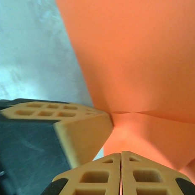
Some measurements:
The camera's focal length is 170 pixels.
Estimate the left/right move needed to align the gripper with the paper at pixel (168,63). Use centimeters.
2.1 centimeters to the right.

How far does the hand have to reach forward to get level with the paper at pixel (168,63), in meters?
Around 0.007 meters.

